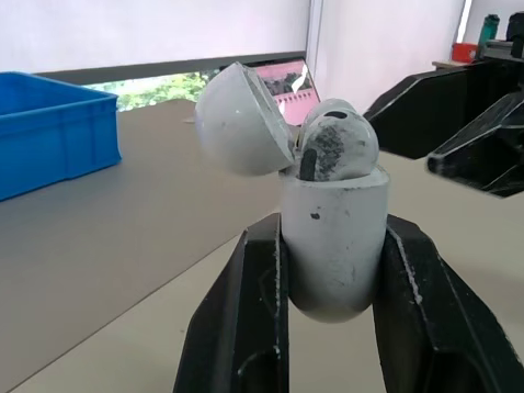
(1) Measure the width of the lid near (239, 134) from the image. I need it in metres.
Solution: 0.015m.
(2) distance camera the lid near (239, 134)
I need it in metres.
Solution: 0.071m.
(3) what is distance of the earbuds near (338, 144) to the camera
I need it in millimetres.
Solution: 75mm.
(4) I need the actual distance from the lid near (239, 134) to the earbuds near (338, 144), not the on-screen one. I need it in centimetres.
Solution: 1.7cm.
